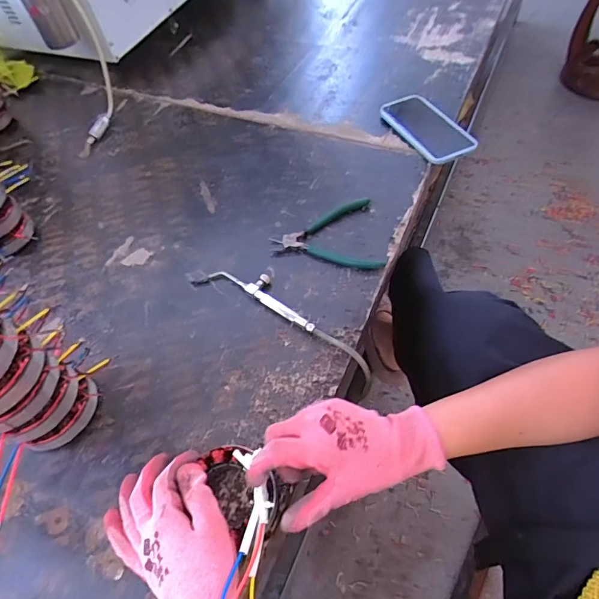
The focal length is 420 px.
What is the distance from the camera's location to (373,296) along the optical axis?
1.669 ft

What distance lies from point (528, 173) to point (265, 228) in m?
1.124

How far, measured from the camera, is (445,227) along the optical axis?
1.255 m

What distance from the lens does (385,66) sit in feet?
2.582

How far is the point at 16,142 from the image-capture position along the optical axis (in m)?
0.765

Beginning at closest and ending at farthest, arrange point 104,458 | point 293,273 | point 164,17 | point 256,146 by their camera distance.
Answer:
1. point 104,458
2. point 293,273
3. point 256,146
4. point 164,17

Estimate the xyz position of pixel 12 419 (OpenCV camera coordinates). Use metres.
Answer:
(-0.250, 0.104, 0.365)

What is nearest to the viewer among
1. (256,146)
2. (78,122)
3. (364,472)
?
(364,472)

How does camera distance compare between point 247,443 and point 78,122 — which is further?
point 78,122

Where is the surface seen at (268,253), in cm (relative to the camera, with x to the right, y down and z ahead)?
(-4.2, -6.2, 56.4)

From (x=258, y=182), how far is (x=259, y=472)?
44.8 cm

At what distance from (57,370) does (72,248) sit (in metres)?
0.270

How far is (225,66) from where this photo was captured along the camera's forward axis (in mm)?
874

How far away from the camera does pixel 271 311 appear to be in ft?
1.656

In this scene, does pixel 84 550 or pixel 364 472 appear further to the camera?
pixel 84 550

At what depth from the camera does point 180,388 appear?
0.460 metres

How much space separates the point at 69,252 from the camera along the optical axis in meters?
0.598

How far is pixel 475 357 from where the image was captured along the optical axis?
43.6 centimetres

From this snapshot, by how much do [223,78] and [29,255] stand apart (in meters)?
0.498

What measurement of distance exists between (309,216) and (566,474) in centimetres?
43.3

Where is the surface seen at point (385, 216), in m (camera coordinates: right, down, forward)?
(0.119, -0.114, 0.577)

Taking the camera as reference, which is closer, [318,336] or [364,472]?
[364,472]

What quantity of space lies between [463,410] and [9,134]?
88.9 cm
